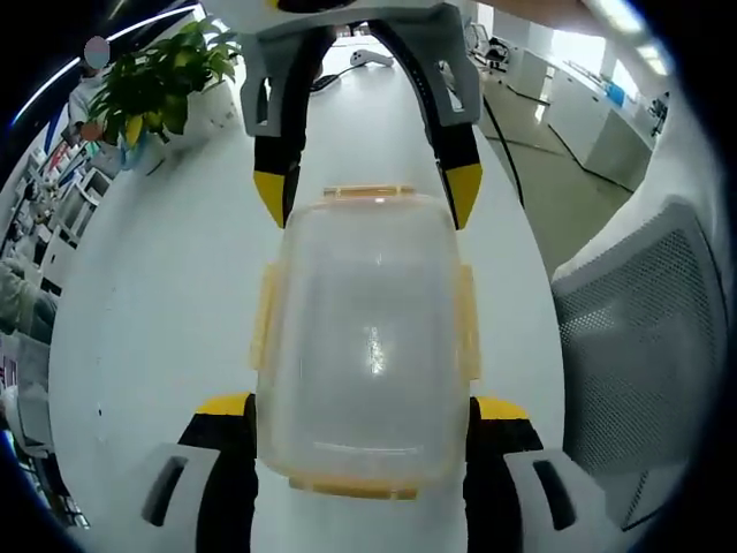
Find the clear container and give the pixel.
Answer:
(367, 346)

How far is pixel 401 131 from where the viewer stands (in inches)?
11.96

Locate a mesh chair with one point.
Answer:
(646, 346)

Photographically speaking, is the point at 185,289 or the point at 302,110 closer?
the point at 302,110

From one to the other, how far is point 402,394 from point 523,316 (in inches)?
5.51

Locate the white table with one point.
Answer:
[149,311]

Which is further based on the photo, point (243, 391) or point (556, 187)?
point (556, 187)

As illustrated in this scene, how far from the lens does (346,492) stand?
88 mm

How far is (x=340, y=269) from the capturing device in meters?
0.151

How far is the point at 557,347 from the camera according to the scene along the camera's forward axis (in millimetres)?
168

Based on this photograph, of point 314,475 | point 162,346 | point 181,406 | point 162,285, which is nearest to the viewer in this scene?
point 314,475

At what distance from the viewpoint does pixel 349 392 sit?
12.4cm

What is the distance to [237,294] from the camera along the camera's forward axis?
21.7cm

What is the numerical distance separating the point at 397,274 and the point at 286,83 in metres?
0.125

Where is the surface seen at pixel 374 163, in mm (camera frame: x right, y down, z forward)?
(11, -150, 276)

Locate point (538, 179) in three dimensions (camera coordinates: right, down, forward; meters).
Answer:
(1.210, -0.738, 1.273)

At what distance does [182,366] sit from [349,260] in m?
0.210

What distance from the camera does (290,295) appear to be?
0.145 meters

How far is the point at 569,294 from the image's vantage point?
18.0cm

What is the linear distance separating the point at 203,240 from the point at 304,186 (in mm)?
146
